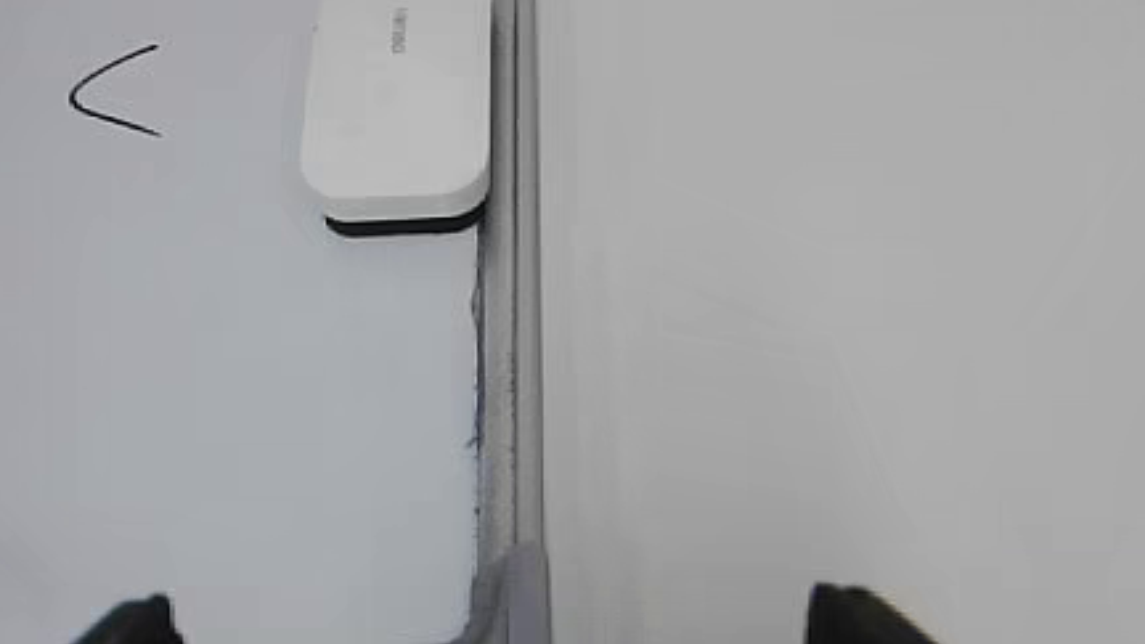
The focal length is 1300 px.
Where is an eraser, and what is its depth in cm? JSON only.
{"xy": [398, 86], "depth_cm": 42.1}
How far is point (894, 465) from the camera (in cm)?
34.2
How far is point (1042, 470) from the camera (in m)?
0.34
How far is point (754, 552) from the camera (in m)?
0.33
